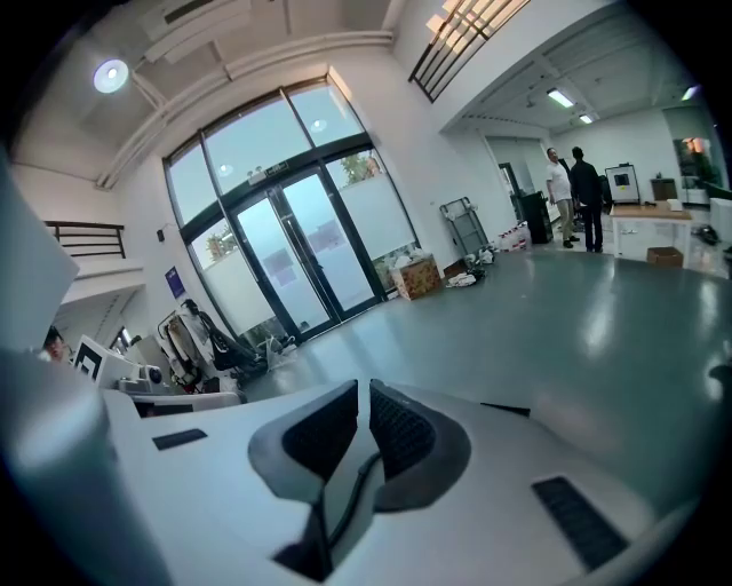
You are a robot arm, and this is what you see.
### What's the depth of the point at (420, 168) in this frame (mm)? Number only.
2323

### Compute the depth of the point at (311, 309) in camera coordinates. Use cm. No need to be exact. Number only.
273

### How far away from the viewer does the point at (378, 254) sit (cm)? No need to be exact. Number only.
278

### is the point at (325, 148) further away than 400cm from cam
No.

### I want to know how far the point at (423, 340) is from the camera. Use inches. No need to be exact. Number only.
61

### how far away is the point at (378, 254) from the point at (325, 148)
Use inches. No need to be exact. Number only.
76

